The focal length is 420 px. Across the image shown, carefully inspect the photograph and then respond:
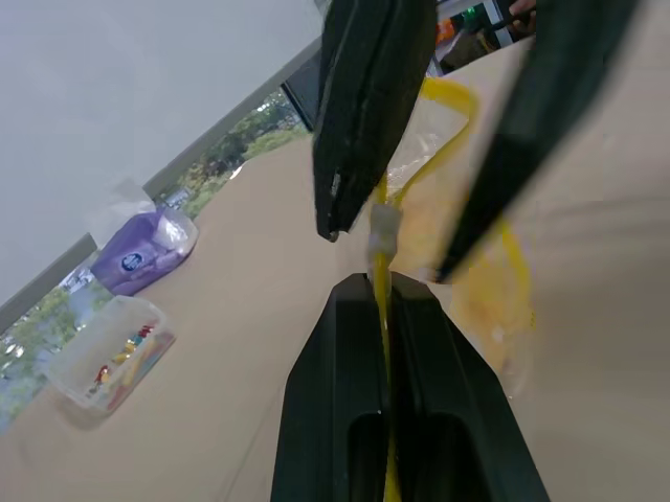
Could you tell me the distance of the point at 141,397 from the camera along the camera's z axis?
33.9cm

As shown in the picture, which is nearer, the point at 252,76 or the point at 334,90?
the point at 334,90

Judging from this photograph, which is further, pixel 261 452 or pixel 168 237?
pixel 168 237

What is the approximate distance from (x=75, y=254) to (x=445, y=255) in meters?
0.726

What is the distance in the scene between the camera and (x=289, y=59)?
103.1 centimetres

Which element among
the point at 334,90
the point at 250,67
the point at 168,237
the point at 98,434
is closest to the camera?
the point at 334,90

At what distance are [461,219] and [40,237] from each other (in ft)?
2.385

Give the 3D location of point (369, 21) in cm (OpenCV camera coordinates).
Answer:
(0.5, -3.6, 6.4)

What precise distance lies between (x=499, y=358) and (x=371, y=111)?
0.507 feet

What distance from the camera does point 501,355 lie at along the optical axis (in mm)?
187

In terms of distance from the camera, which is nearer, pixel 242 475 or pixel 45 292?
pixel 242 475

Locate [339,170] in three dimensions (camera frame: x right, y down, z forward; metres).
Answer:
(0.001, -0.015, 0.074)

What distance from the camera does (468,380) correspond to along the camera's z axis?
0.064 m

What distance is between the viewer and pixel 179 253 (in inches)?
21.28

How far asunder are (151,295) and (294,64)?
0.764m

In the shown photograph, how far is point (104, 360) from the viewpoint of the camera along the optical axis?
38.4 cm

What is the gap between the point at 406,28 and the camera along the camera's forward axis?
0.209 ft

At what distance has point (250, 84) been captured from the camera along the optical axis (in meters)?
0.939

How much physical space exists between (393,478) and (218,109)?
2.995ft

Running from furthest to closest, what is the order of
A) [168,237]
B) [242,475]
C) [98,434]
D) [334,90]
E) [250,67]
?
1. [250,67]
2. [168,237]
3. [98,434]
4. [242,475]
5. [334,90]

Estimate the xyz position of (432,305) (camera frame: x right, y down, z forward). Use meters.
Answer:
(0.018, 0.010, 0.075)

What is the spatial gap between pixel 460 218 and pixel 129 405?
355 millimetres

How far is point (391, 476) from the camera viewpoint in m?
0.069
